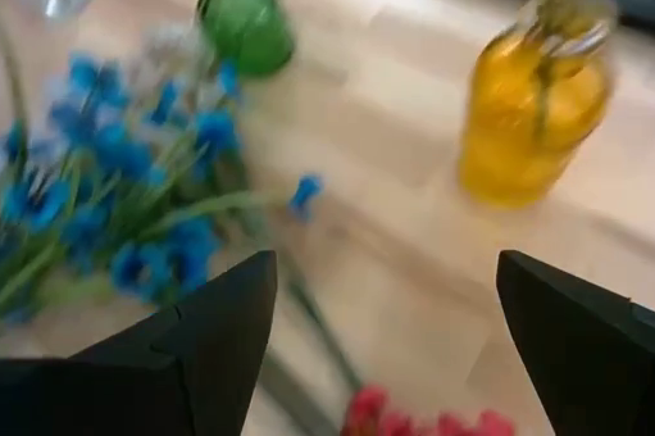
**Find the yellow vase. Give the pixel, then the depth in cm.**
(533, 103), 17.9 cm

